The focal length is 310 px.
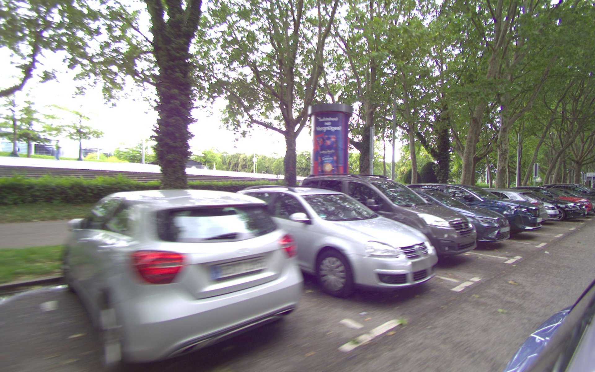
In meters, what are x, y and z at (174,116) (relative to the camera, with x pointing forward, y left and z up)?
(13.11, 5.06, 2.71)

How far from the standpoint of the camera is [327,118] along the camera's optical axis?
1052cm

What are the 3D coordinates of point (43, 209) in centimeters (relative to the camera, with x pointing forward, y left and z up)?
(1084, 881, -92)

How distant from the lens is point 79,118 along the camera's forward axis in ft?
108

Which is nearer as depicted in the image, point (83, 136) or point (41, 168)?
point (41, 168)

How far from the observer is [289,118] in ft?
57.8

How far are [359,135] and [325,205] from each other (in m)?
19.7

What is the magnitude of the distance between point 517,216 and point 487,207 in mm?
1503

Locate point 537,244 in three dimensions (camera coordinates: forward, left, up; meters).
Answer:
(7.83, -6.22, -1.52)

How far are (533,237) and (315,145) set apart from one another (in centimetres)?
705

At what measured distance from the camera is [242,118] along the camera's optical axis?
20751 millimetres

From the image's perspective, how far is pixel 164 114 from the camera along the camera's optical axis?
12.8 metres

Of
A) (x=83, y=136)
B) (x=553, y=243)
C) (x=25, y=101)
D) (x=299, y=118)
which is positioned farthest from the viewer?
(x=83, y=136)

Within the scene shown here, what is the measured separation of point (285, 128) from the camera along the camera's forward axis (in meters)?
17.9

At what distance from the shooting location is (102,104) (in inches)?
758

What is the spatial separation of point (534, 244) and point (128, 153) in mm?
80162

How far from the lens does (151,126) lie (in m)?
13.3

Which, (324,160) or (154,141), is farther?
(154,141)

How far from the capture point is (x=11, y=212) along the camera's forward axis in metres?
10.2

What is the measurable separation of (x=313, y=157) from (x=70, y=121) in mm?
34920

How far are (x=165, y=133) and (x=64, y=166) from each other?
46.3 ft

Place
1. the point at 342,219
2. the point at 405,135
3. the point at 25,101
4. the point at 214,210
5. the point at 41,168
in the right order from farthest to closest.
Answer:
1. the point at 405,135
2. the point at 25,101
3. the point at 41,168
4. the point at 342,219
5. the point at 214,210

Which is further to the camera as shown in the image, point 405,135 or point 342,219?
point 405,135
